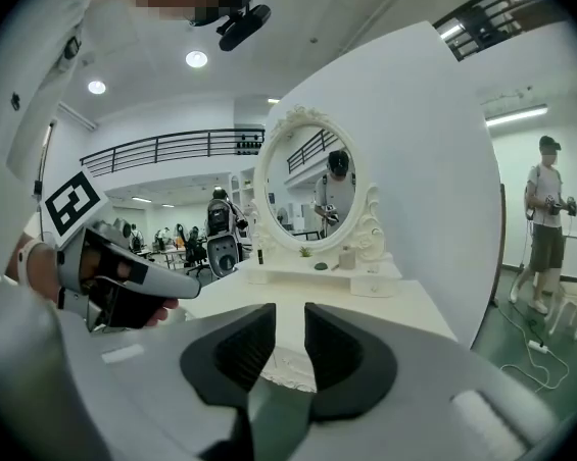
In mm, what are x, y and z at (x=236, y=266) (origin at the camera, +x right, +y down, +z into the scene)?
(-267, 187, 761)

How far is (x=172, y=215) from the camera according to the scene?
4688 millimetres

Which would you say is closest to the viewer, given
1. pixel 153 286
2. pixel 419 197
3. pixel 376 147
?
pixel 153 286

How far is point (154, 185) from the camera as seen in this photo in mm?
3434

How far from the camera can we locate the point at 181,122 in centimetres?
318.1

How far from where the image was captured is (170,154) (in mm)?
3265

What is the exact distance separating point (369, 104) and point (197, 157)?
419.5 centimetres

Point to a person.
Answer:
[547,227]

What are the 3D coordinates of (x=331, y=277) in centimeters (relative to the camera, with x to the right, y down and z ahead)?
(18.0, 20.0, 62.3)

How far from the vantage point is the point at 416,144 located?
53.8 centimetres

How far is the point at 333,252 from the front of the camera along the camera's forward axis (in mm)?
655

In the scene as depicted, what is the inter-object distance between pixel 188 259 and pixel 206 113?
3.947m

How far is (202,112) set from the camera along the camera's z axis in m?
3.353

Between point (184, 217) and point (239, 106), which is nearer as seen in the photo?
point (239, 106)

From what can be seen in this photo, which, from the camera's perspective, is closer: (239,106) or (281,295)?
(281,295)

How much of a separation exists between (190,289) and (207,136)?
4.840 meters

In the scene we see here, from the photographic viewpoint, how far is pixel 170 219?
4648 mm

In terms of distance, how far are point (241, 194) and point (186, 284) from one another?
8.343ft

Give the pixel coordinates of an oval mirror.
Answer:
(311, 186)
